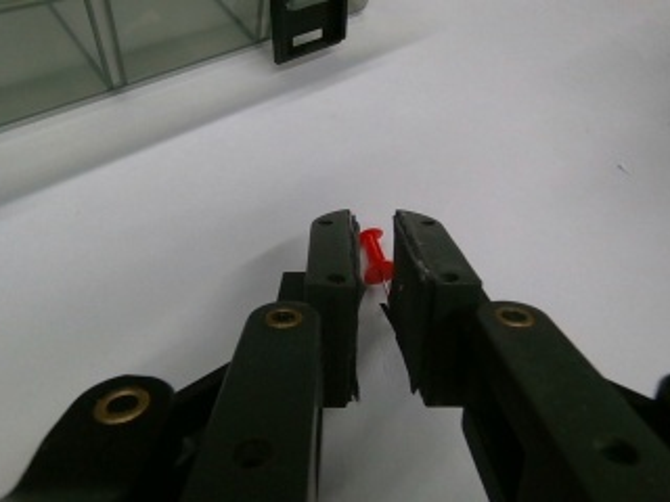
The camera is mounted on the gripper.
(1) Does the surface at (601, 475) fall at a range of less than 20 millimeters from the camera? Answer yes or no.
Solution: No
(2) From the camera's point of view, is the surface at (472, 128) or the surface at (514, 36) farther away?
Solution: The surface at (514, 36)
(3) Find the distance between the surface at (411, 304) and the camera.
Solution: About 82 millimeters
